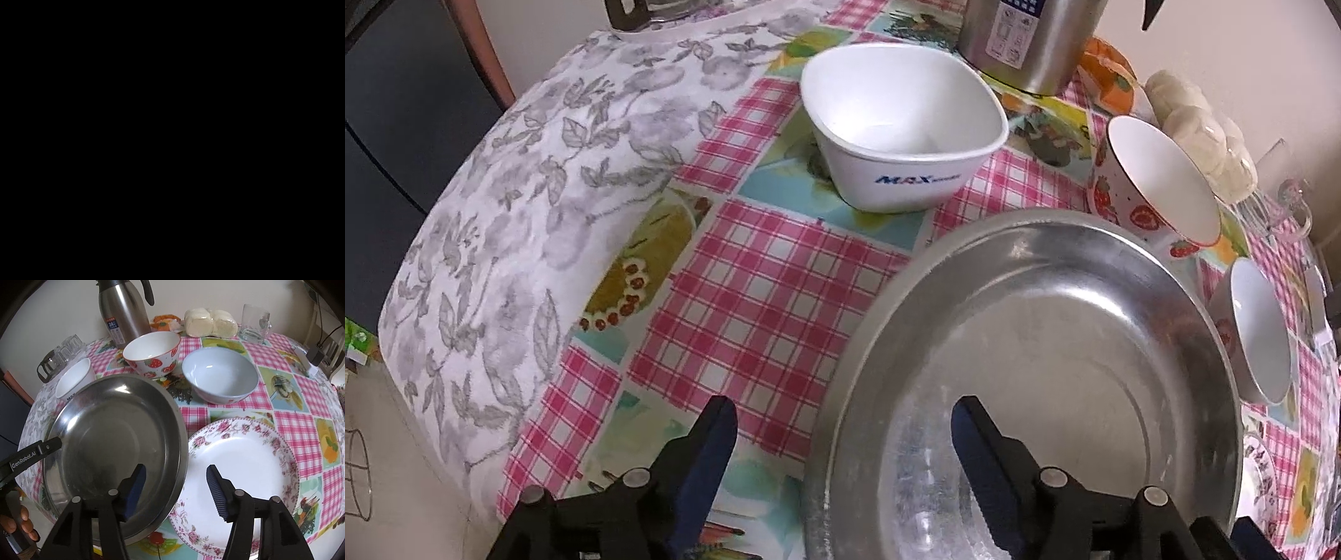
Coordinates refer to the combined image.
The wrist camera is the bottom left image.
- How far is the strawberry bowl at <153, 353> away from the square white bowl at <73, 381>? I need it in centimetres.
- Somewhere around 22.0 cm.
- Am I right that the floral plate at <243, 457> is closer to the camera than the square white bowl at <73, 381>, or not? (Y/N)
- Y
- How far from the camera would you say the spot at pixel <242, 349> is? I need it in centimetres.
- It's roughly 25.6 cm from the lens.
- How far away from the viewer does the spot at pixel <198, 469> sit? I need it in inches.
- That's 6.3 in.
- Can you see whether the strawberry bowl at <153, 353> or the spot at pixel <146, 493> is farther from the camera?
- The more distant is the strawberry bowl at <153, 353>.
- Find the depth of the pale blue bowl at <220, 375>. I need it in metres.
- I'd estimate 0.202 m.
